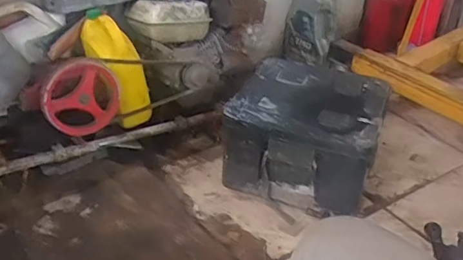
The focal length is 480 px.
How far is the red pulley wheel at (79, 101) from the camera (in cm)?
117.6
